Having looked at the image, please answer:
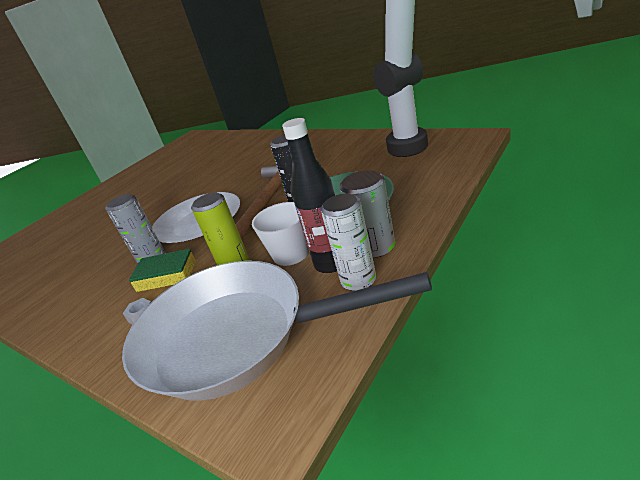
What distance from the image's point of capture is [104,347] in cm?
65.5

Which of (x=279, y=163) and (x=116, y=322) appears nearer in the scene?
(x=116, y=322)

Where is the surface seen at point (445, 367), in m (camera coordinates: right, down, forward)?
(0.374, 0.380, 1.310)

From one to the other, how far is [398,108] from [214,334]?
22.99 inches

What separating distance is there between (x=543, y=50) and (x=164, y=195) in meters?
3.493

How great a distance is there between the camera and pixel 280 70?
3772 millimetres

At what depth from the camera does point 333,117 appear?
3424 mm

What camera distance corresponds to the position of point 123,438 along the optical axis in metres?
1.374

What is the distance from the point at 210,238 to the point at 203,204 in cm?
5.6

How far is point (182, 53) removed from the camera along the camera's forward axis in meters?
3.779

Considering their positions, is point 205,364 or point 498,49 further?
point 498,49

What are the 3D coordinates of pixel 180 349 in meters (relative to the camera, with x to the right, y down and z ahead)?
(-0.192, 0.151, 0.606)

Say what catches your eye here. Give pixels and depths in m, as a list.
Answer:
- pan (231, 327): 0.619 m

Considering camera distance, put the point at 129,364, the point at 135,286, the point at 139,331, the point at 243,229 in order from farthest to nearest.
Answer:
the point at 243,229 → the point at 135,286 → the point at 139,331 → the point at 129,364

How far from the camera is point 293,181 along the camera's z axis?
23.90 inches

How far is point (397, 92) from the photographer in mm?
882

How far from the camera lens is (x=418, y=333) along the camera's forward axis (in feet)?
4.730

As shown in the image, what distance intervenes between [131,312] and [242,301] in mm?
183
